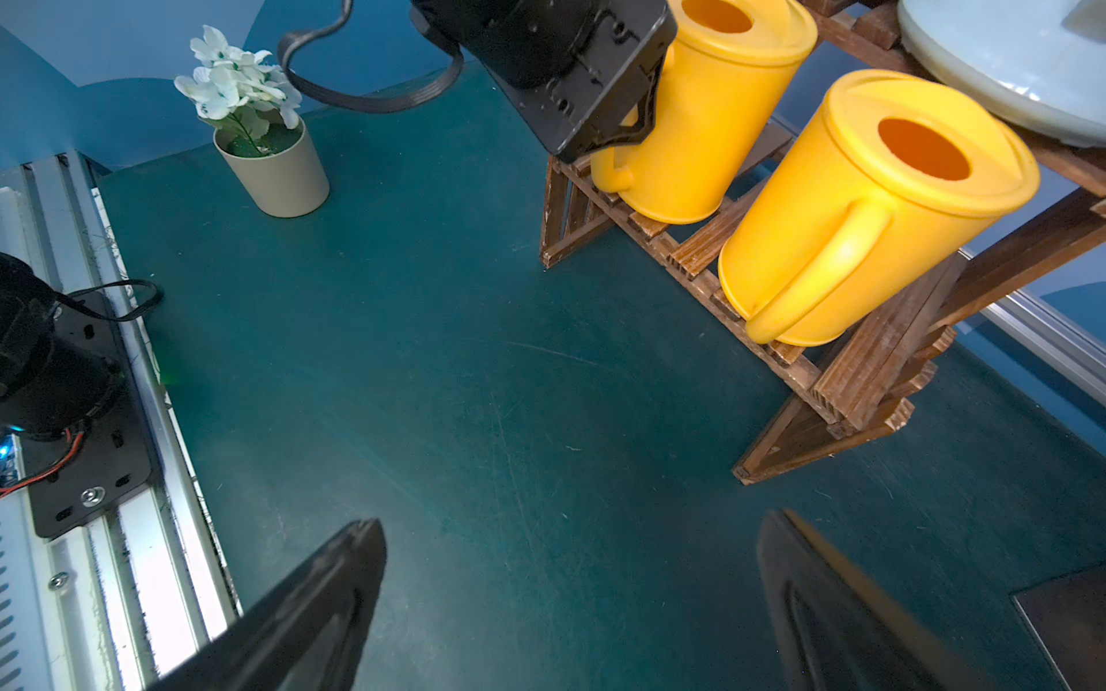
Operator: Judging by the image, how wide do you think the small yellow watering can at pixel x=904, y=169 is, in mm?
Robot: 91mm
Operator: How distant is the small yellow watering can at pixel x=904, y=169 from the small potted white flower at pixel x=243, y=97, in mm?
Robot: 475mm
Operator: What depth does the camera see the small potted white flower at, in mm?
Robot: 340mm
